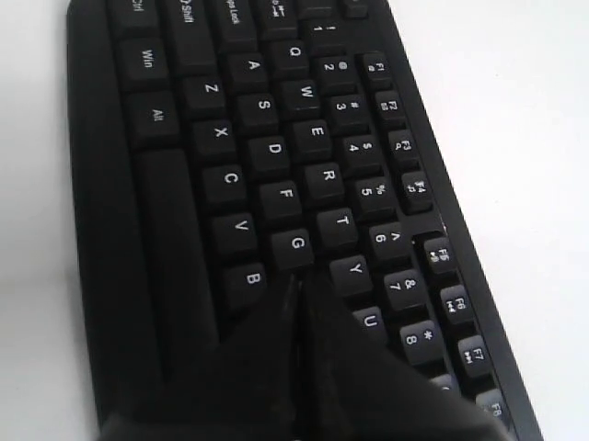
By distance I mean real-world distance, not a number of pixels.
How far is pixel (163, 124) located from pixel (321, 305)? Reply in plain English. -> My estimate is 10 centimetres.
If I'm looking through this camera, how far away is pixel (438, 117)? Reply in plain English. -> Roughly 23 centimetres from the viewpoint.
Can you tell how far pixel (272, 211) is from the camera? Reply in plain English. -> I'd estimate 17 centimetres.
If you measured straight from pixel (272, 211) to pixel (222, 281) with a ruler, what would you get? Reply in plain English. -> Close to 3 centimetres.
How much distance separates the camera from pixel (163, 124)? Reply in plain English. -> It's about 17 centimetres away.
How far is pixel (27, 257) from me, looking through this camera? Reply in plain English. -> The depth is 16 centimetres.
